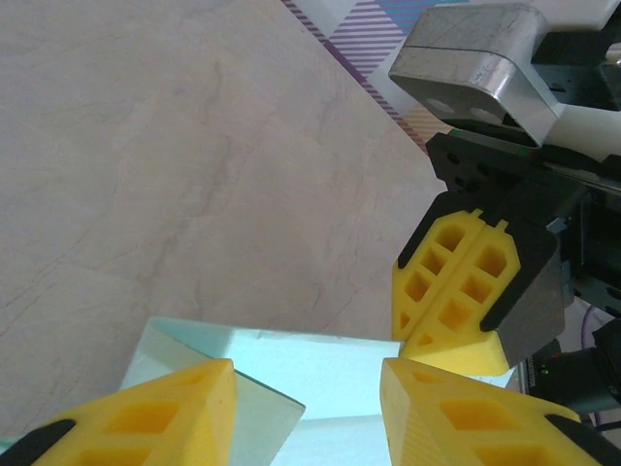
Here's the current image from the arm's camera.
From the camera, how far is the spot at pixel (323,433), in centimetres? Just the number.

14.5

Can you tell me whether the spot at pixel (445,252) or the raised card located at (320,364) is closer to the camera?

raised card located at (320,364)

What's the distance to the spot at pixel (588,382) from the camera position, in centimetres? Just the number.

39.0

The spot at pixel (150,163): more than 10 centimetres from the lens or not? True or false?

true

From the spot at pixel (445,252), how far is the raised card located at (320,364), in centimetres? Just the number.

6.6

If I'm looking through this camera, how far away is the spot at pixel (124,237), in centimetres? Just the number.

21.8

